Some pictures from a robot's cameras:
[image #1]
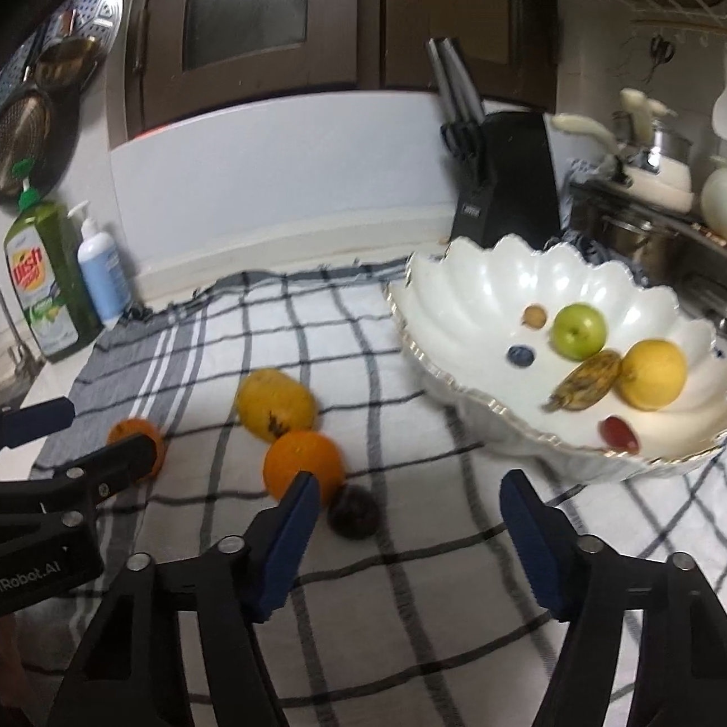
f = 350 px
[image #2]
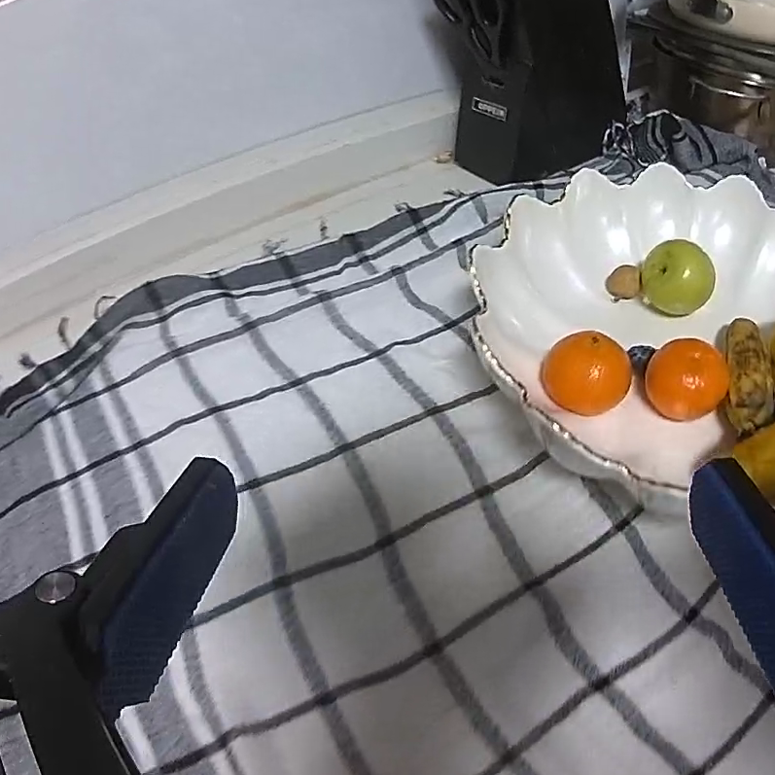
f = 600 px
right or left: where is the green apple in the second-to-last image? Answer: right
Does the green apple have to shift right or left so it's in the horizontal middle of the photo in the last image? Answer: left
